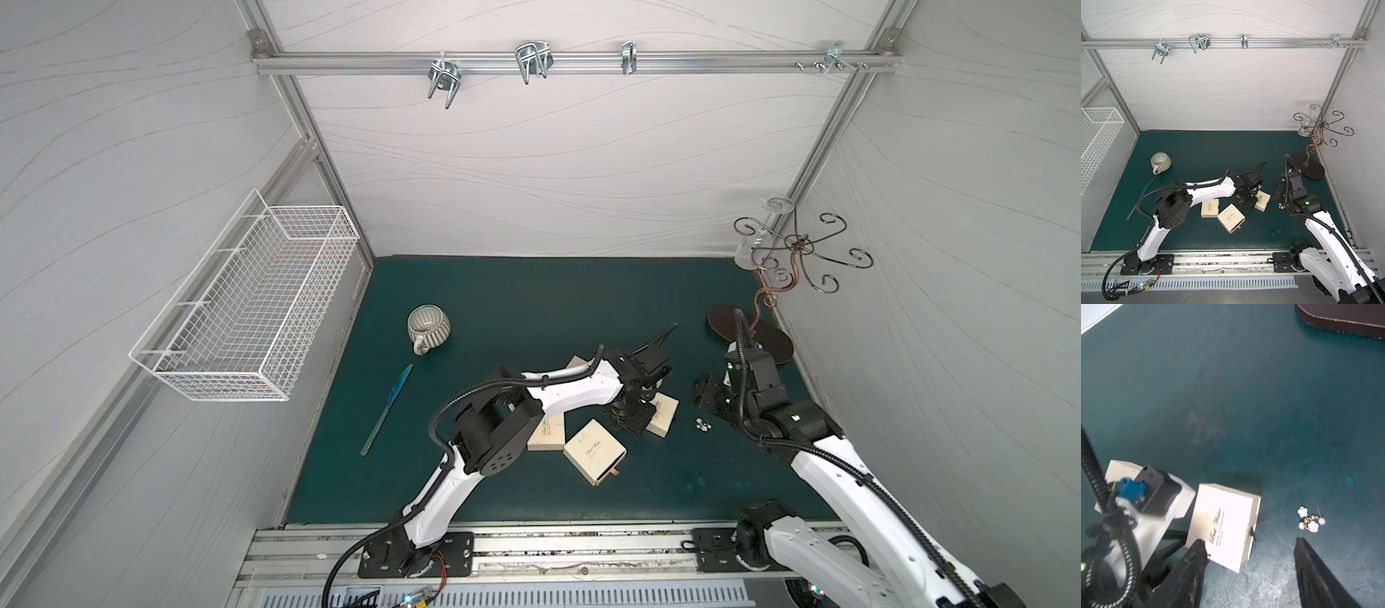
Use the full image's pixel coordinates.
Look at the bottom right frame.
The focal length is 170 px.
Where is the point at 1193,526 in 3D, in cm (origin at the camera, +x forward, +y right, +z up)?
(21.3, -4.8, -8.1)

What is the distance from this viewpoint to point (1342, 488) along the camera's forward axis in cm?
20.1

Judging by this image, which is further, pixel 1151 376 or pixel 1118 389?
pixel 1118 389

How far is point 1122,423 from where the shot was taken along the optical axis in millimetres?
360

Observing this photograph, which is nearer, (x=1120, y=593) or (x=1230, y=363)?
(x=1120, y=593)

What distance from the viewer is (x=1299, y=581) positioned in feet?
0.270

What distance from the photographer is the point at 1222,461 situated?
26.5 centimetres

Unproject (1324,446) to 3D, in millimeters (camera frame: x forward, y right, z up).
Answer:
(215, 120, 11)

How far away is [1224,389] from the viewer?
0.933 ft

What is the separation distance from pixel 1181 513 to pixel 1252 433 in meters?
0.142

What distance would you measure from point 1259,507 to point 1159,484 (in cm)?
13.7

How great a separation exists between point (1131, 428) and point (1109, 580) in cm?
26.8

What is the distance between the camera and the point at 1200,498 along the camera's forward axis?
216 mm

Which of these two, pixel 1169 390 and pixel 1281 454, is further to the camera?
pixel 1169 390

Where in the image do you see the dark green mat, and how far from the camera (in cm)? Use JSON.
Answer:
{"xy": [1341, 409], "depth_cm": 21.5}

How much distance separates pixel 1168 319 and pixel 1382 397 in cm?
41.2

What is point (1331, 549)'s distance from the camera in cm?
19.5

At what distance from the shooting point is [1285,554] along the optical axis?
212 mm
